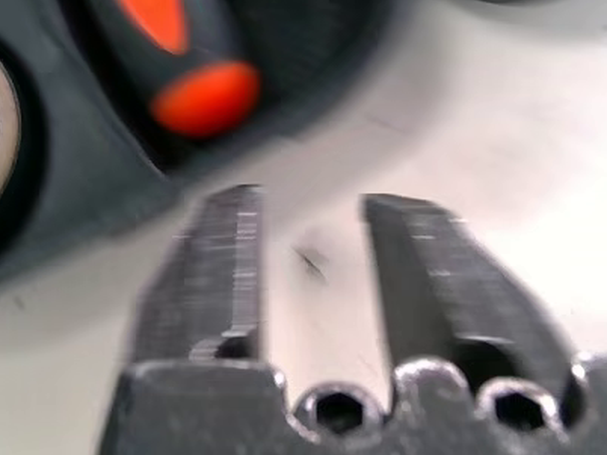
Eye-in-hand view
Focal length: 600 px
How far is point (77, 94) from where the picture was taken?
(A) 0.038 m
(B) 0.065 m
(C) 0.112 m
C
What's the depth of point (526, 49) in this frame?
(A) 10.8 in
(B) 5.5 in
B
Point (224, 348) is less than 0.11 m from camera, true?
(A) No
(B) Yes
B
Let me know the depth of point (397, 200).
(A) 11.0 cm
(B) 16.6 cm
A
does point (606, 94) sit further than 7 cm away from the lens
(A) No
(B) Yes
B
